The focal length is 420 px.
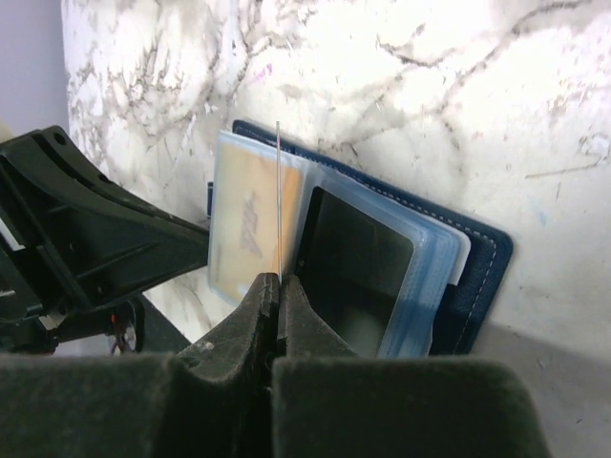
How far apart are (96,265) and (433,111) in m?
0.192

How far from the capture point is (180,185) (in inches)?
11.93

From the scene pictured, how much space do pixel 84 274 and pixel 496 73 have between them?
0.713 feet

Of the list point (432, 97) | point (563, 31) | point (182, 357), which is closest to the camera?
point (182, 357)

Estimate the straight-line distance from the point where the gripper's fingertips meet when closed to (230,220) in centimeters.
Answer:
7.2

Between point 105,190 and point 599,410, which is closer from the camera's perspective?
point 599,410

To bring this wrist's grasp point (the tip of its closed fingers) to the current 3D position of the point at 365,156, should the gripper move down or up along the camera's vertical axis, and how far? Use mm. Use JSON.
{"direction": "up", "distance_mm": 48}

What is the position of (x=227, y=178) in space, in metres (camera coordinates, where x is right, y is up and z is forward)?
(-0.039, 0.025, 0.204)

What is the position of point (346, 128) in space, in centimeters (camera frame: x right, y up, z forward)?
(1.6, 4.0, 16.7)

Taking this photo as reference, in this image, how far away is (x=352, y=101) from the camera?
0.534 feet

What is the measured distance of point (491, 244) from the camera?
122mm

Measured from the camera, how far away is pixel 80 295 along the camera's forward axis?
227 millimetres

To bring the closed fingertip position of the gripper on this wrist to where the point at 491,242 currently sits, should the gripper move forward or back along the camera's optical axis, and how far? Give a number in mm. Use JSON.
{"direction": "back", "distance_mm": 27}

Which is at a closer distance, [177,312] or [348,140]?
[348,140]

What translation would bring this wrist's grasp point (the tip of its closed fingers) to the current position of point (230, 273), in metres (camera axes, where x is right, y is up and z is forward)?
(-0.031, -0.004, 0.070)

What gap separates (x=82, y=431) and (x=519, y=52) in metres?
0.129

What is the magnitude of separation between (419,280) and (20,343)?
1.364ft

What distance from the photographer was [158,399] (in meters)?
0.032

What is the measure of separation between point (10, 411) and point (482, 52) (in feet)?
0.440

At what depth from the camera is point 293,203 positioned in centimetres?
17.4

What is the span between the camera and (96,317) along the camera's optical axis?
44.8cm

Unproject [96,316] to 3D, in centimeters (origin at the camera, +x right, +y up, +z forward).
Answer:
(-23.0, -9.6, 44.7)

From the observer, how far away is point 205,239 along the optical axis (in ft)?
0.779

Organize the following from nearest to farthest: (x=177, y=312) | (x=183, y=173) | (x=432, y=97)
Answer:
(x=432, y=97), (x=183, y=173), (x=177, y=312)

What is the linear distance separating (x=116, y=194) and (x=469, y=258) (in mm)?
195

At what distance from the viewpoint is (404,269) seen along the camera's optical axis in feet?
0.446

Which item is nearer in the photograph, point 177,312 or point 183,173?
point 183,173
